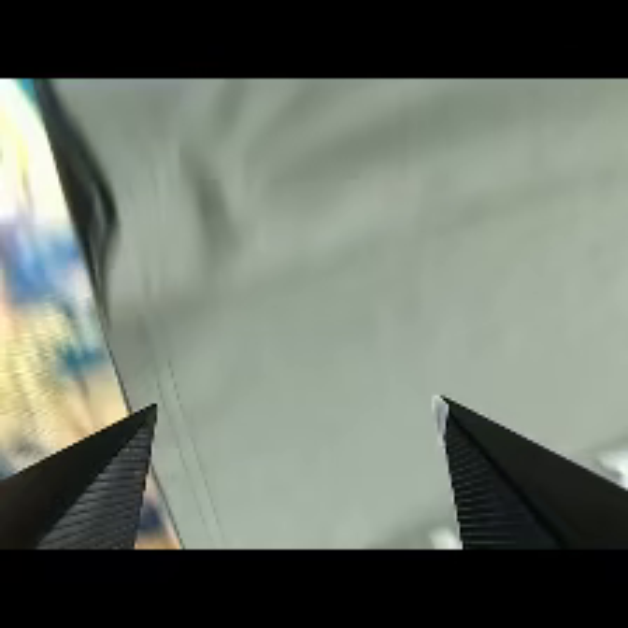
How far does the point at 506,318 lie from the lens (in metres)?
0.335

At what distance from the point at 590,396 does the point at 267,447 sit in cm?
21.6

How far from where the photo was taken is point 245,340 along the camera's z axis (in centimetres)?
27.7

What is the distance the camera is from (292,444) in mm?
322

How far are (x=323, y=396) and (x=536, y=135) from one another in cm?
14.5

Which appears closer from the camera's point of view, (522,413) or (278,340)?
(278,340)

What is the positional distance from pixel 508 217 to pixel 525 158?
0.027m

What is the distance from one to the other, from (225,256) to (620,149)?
0.613 feet

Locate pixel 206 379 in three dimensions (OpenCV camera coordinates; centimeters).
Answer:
(-3.6, 2.3, 28.0)

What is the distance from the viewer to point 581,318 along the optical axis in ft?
1.186

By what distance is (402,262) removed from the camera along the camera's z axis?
0.286 m

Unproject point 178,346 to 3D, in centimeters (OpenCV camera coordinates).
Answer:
(-4.5, 0.8, 26.5)

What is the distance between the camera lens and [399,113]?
0.805 feet

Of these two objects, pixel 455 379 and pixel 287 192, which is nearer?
pixel 287 192

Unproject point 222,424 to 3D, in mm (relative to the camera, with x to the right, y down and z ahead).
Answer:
(-31, 44, 297)

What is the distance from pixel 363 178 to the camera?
255 millimetres

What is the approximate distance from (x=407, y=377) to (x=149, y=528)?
0.142 meters

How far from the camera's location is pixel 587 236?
325 millimetres

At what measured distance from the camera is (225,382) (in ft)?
0.935

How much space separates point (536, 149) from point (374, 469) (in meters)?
0.180

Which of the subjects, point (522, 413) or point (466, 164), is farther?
point (522, 413)
